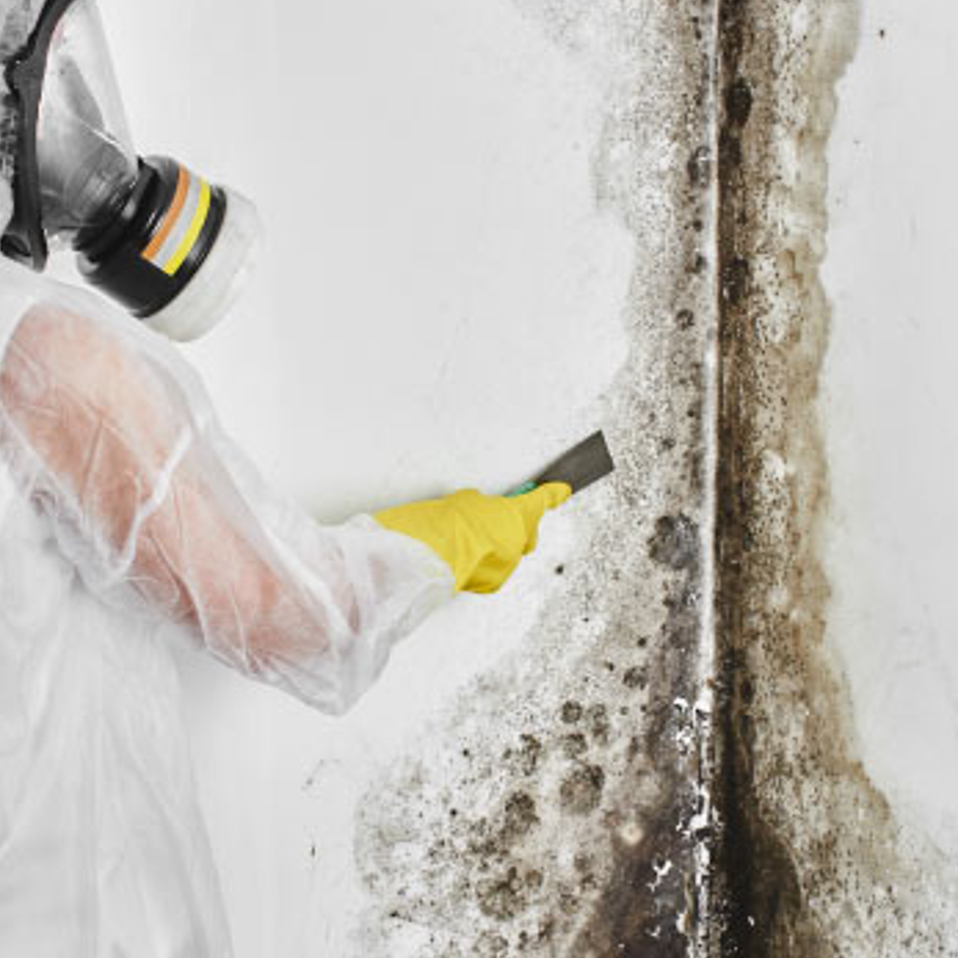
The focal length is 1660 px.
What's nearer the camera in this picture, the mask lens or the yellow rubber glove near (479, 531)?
the mask lens
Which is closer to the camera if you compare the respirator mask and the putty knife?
the respirator mask
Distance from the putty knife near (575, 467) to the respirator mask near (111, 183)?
51 cm
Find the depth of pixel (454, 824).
135 cm
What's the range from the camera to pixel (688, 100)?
135 cm
